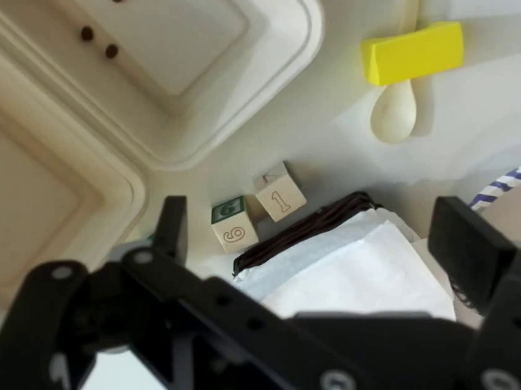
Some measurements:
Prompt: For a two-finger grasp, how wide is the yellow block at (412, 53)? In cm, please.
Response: Something like 3.1cm.

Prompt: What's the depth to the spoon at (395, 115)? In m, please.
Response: About 0.350m.

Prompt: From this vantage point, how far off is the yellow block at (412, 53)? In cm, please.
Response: Somewhere near 31.0cm.

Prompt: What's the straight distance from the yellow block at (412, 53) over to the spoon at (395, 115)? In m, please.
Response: Around 0.056m, point to point.

